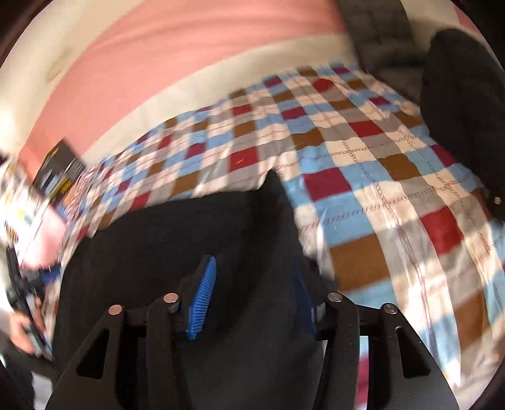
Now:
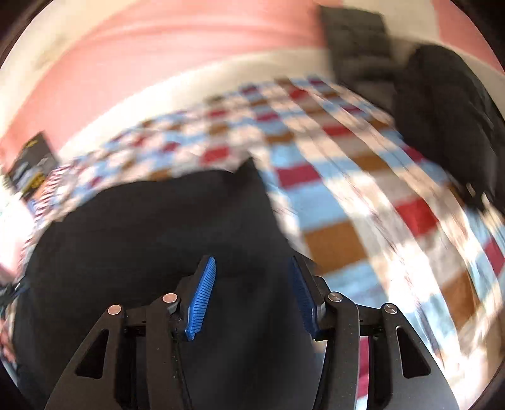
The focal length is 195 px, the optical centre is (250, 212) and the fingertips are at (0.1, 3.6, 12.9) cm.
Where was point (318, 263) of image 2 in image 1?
[341, 280]
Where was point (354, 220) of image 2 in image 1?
[380, 234]
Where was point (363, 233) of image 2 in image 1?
[387, 249]
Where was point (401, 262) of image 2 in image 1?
[420, 279]
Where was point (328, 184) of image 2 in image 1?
[355, 193]
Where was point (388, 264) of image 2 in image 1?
[408, 283]
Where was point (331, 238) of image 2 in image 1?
[356, 254]
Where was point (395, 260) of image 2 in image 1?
[415, 278]
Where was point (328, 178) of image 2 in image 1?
[355, 185]
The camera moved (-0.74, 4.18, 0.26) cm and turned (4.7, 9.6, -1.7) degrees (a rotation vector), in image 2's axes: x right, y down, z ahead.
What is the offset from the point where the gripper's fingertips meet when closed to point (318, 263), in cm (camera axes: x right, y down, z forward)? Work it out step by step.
Match in image 1: (341, 280)
Lens distortion: too large to triangulate
Depth: about 20.8 cm
Right of the camera: about 7.8 cm
Down from the camera: about 5.8 cm
From the fingertips = (right, down, depth) - fingertips = (7.8, 5.8, 20.8) - (0.1, 3.6, 12.9) = (7.7, 2.2, 7.9) cm
Would the fingertips close on that exact spot? no
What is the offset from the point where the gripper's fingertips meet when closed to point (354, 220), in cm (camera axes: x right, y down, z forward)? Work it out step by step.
Match in image 1: (380, 234)
Lens distortion: too large to triangulate
Depth: about 23.5 cm
Right of the camera: about 14.0 cm
Down from the camera: about 1.0 cm
From the fingertips = (right, down, depth) - fingertips = (14.0, 1.0, 23.5) - (0.1, 3.6, 12.9) = (13.9, -2.6, 10.6) cm
Would the fingertips close on that exact spot? no
